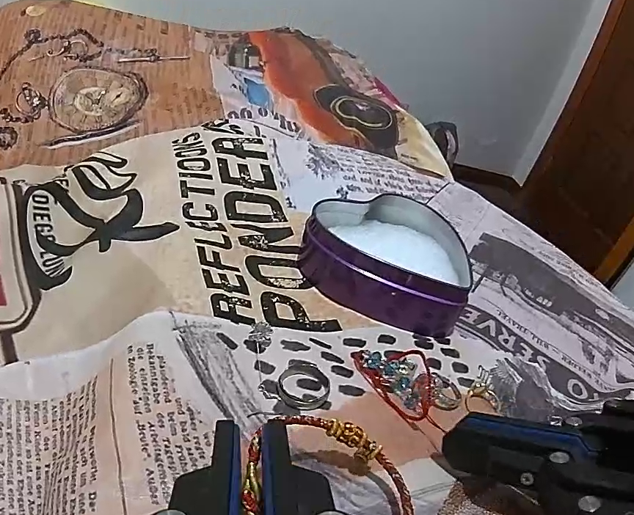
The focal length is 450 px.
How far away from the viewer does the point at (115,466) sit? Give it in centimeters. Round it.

12

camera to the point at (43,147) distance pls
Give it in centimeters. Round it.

43

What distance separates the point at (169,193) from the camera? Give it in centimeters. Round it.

27

